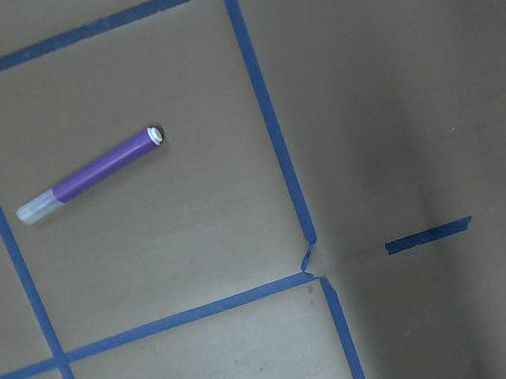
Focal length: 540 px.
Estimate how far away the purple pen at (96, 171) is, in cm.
45.5
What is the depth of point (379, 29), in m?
0.424
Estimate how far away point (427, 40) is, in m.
0.424
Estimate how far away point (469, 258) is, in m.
0.452
